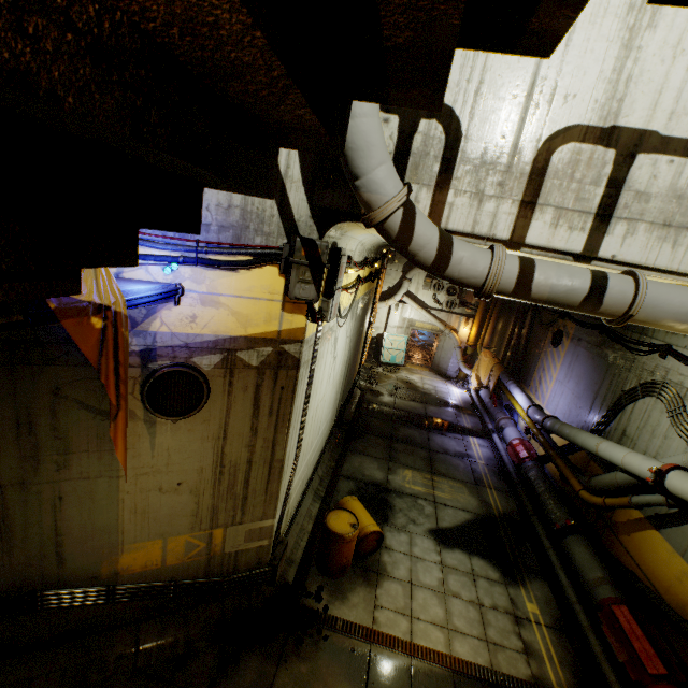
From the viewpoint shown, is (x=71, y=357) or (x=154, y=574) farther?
(x=154, y=574)

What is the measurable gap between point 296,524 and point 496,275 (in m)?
7.40

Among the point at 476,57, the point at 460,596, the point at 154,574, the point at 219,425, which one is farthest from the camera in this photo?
the point at 460,596

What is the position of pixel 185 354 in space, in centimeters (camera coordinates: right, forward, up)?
(-209, 454, -13)

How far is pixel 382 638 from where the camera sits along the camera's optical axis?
6441 mm

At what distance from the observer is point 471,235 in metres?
4.42

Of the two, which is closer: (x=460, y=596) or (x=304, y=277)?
(x=304, y=277)

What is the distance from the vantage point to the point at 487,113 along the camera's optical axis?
3994 millimetres

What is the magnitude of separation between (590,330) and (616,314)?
1046cm

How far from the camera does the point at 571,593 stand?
7.82 metres

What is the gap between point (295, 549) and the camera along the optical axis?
25.8ft

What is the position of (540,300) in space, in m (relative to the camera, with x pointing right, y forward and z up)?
(2.23, 3.90, 0.49)

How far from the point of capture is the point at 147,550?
525cm

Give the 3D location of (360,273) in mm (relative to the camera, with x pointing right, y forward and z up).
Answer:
(476, 9836, 2013)

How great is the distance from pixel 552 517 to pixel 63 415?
11.7 m

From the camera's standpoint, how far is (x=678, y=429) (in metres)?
7.88

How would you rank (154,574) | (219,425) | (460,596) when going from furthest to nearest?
1. (460,596)
2. (154,574)
3. (219,425)

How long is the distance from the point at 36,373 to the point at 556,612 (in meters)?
10.6

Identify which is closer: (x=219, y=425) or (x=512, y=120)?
(x=512, y=120)

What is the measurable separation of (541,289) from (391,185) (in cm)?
200

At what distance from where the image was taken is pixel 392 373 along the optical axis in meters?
21.1

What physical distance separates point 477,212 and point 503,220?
1.08 feet

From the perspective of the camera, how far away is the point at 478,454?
13.7 meters
